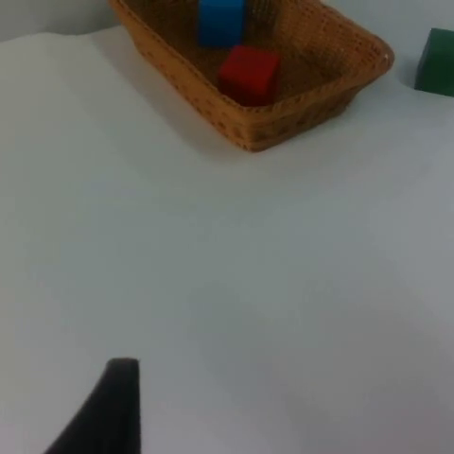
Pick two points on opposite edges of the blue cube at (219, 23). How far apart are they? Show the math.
True size ≈ 5.0 cm
Edges: (199, 23), (243, 23)
Size in the image = 243 − 199 = 44 px
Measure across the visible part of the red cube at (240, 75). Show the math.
True size ≈ 5.6 cm
Edges: (219, 73), (276, 79)
Size in the image = √((276 − 219)² + (79 − 73)²) = 57 px
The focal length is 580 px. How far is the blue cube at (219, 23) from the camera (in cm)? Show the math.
Depth = focal length × true size / size in the image = 580 × 5.0 / 44 = 65.9 cm
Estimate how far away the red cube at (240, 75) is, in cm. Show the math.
Depth = focal length × true size / size in the image = 580 × 5.6 / 57 = 57.0 cm
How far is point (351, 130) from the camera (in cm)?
60.2
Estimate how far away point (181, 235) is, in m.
0.514
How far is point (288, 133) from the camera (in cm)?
58.0
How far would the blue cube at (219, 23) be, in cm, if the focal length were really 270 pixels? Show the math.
Depth = focal length × true size / size in the image = 270 × 5.0 / 44 = 30.7 cm
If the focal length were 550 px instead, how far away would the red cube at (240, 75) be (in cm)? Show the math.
Depth = focal length × true size / size in the image = 550 × 5.6 / 57 = 54.0 cm
